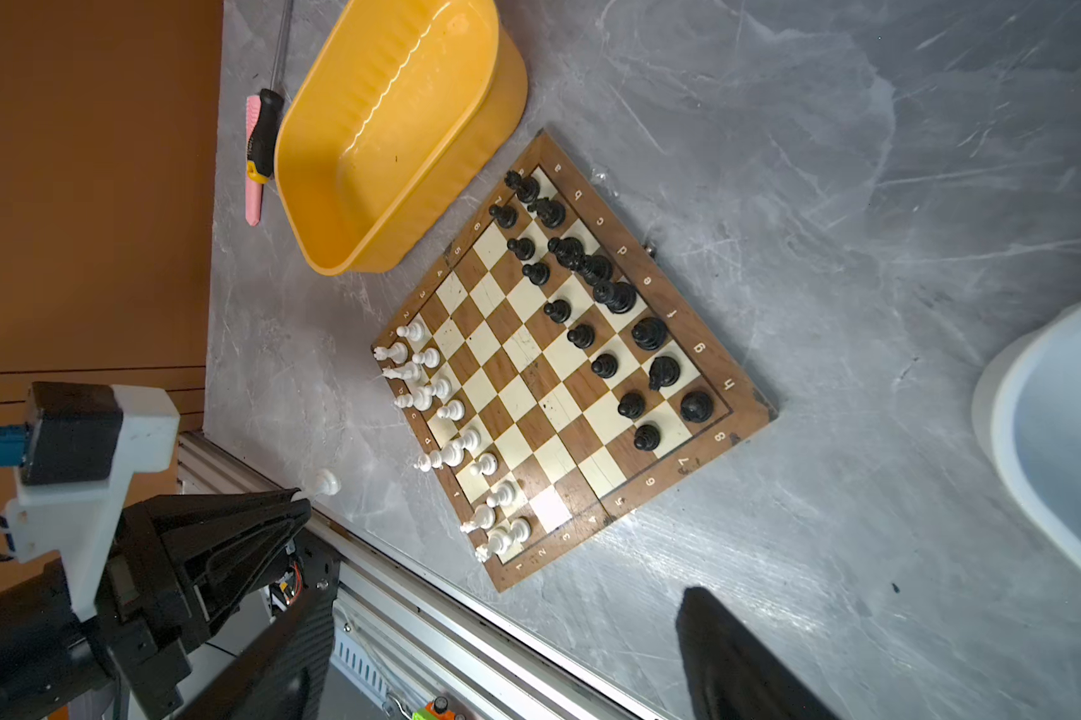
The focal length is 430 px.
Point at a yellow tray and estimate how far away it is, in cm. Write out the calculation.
Pixel: (384, 131)
Edges: (315, 61), (460, 193)
Apparent size = sqrt((460 - 315)^2 + (193 - 61)^2) = 196 px
True size: about 17.1 cm
Distance from the camera = focal length * true size / apparent size = 430 * 17.1 / 196 = 37.5 cm
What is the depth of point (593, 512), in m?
0.30
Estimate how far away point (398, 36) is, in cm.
36.7
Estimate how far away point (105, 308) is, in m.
0.58
